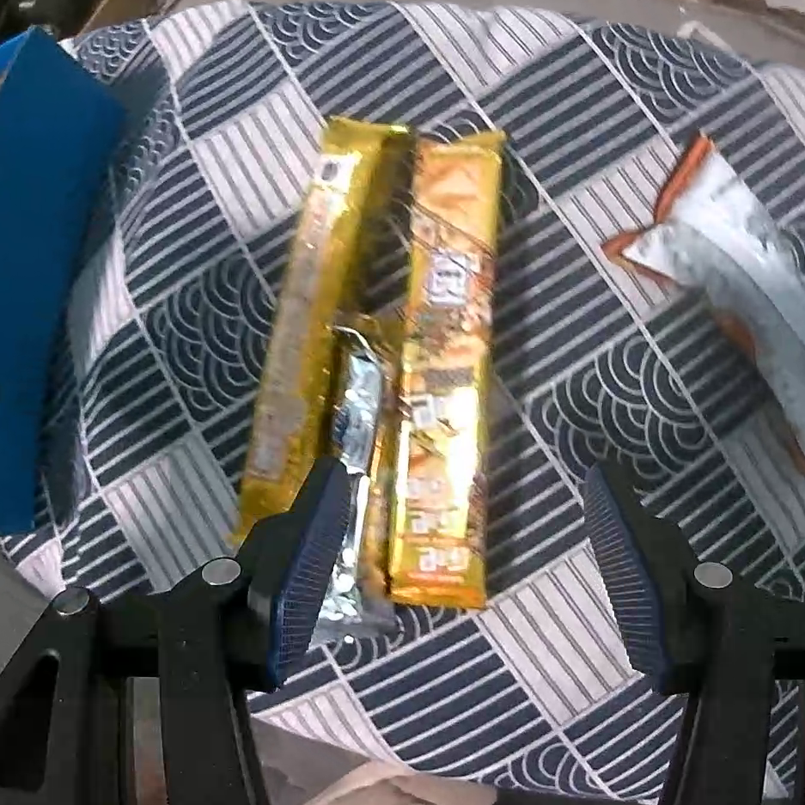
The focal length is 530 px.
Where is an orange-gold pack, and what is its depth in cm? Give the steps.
Pixel: (448, 369)
Edge pixels: (401, 367), (489, 370)
Apparent span = √((489 − 401)² + (370 − 367)²) = 88 px
Real span ≈ 3.7 cm
Distance from the camera = focal length × real span ÷ apparent span = 530 × 3.7 ÷ 88 = 22.3 cm
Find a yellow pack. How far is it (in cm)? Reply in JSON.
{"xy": [307, 318], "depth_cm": 23.0}
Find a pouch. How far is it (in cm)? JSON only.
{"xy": [760, 292], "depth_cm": 19.4}
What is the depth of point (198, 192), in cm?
26.7
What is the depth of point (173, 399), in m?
0.254
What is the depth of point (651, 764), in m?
0.187
